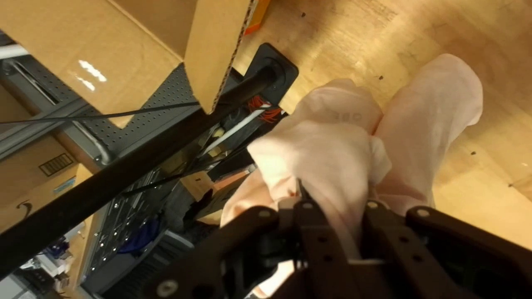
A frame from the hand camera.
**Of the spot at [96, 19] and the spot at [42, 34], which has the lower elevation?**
the spot at [96, 19]

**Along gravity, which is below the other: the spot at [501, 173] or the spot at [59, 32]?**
the spot at [501, 173]

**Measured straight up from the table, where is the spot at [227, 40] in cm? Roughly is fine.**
roughly 23 cm

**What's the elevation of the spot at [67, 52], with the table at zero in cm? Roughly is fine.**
roughly 23 cm

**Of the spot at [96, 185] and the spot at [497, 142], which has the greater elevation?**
the spot at [96, 185]

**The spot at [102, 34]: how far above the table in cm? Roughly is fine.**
roughly 20 cm

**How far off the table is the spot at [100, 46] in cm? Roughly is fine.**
roughly 21 cm

